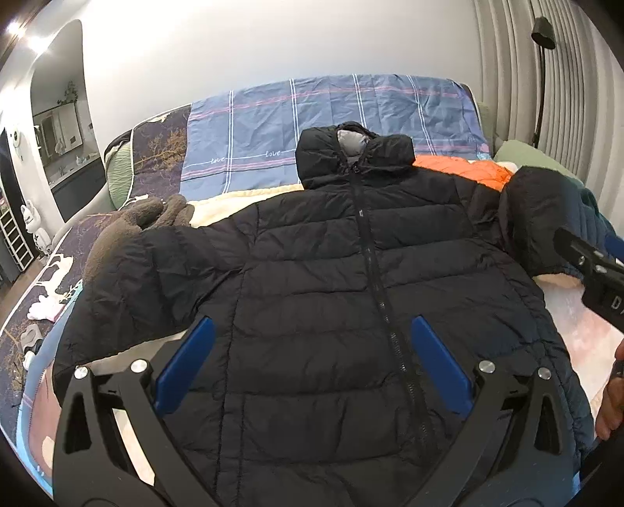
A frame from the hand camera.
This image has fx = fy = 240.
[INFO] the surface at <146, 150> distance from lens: 101.4 cm
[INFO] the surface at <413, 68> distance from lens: 101.7 cm
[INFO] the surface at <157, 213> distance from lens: 44.5 cm
